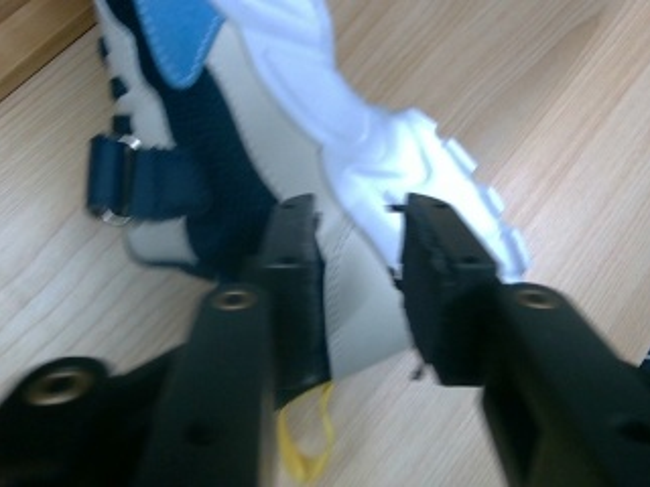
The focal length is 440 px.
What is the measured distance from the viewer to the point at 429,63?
228 millimetres

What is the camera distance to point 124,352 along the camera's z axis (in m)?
0.185

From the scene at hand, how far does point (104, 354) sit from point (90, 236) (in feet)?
0.168

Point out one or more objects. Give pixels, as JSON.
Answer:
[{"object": "metal ring", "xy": [114, 218]}]

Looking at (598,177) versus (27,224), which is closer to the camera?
(27,224)

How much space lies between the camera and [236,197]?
128 mm

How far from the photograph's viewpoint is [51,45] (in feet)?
0.661

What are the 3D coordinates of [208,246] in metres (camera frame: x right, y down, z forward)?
(-0.032, 0.001, 0.121)

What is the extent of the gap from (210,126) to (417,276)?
78 mm

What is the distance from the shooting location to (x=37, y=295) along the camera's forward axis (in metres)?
0.186

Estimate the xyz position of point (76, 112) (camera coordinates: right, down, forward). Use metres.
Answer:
(-0.114, -0.060, 0.203)

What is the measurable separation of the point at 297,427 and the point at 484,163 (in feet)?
0.503

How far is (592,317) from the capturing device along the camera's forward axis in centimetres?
21.0

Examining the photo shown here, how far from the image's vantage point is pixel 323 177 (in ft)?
0.440

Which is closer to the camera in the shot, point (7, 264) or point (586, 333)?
point (586, 333)

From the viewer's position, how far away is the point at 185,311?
191 mm

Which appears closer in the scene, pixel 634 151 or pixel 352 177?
pixel 352 177

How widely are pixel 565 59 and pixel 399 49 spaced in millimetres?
94
